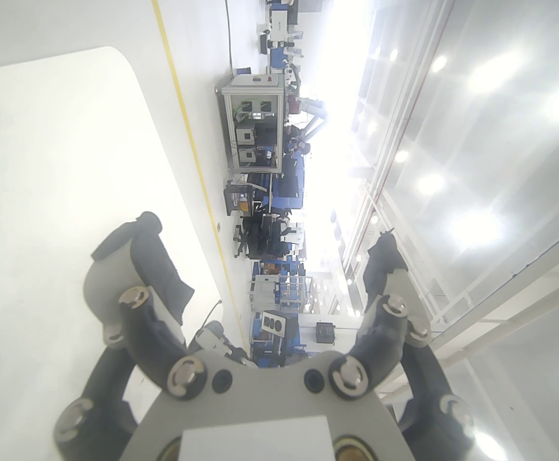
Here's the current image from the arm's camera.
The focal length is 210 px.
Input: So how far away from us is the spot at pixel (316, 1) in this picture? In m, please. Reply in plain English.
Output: The distance between the camera and the spot at pixel (316, 1) comes out to 5.621 m.
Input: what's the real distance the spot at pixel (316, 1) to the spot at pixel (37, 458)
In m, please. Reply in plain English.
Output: The distance from the spot at pixel (316, 1) to the spot at pixel (37, 458) is 8.379 m.
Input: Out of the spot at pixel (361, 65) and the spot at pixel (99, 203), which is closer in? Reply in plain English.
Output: Of the spot at pixel (361, 65) and the spot at pixel (99, 203), the one in front from the camera's view is the spot at pixel (99, 203).
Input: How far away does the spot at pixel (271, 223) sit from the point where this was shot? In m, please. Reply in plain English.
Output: The spot at pixel (271, 223) lies at roughly 4.507 m from the camera.
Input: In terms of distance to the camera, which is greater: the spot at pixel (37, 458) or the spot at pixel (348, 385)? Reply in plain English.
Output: In terms of distance to the camera, between the spot at pixel (37, 458) and the spot at pixel (348, 385) the larger belongs to the spot at pixel (37, 458).
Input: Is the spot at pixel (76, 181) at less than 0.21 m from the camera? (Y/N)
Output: N
